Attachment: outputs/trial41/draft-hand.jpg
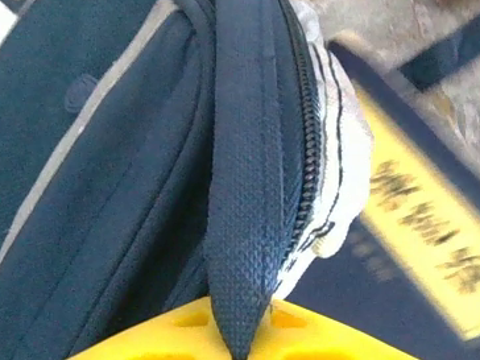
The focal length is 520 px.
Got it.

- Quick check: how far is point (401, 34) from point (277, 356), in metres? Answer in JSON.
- {"result_m": 0.311}
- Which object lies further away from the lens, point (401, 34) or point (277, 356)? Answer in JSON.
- {"result": "point (401, 34)"}
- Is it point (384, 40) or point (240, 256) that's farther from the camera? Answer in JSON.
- {"result": "point (384, 40)"}
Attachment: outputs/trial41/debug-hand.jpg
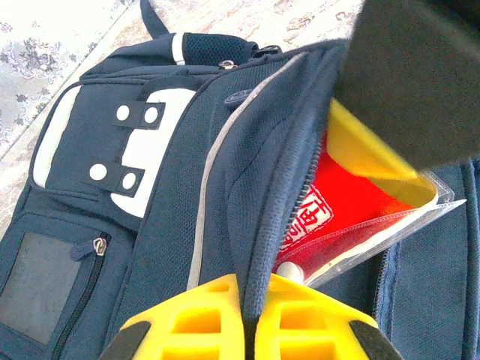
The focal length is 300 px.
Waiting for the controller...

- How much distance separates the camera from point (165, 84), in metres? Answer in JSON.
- {"result_m": 0.236}
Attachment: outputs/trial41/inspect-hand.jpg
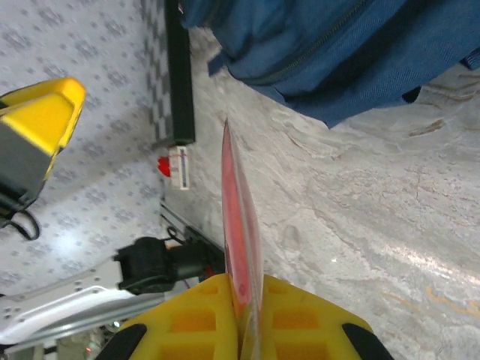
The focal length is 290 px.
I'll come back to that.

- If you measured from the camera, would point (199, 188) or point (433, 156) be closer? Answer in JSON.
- {"result": "point (433, 156)"}
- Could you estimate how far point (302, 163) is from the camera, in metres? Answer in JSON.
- {"result_m": 0.310}
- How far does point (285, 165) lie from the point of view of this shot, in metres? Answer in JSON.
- {"result_m": 0.334}
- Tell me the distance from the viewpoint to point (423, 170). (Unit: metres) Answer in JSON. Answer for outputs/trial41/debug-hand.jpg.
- {"result_m": 0.087}
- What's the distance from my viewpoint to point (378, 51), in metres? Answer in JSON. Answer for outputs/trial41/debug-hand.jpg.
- {"result_m": 0.076}
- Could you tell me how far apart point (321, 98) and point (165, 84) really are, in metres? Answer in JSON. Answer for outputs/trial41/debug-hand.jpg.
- {"result_m": 0.183}
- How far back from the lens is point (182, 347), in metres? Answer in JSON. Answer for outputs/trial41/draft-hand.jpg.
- {"result_m": 0.073}
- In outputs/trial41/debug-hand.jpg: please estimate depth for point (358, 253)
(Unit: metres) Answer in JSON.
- {"result_m": 0.131}
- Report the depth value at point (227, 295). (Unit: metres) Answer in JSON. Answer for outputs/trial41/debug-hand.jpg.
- {"result_m": 0.075}
